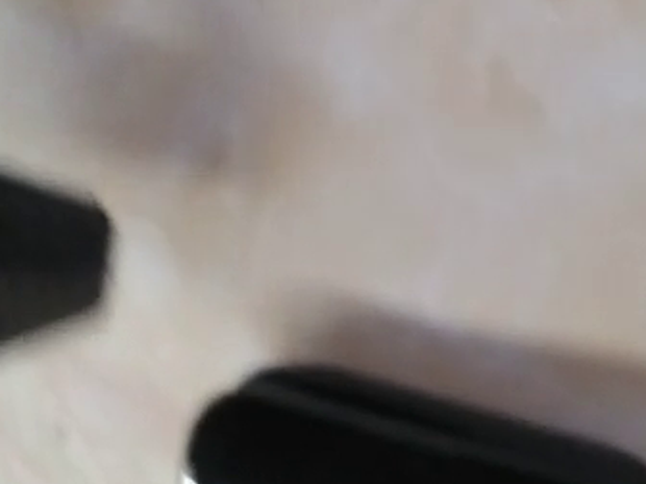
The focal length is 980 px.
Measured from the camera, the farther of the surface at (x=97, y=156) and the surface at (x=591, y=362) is the surface at (x=97, y=156).
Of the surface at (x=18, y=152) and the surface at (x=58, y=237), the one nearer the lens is the surface at (x=58, y=237).
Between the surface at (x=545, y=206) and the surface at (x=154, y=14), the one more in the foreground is the surface at (x=545, y=206).
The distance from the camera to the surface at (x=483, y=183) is 14 cm.
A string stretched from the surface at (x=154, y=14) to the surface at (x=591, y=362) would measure 10 cm.
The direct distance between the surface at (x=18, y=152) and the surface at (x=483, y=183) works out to 10 cm.
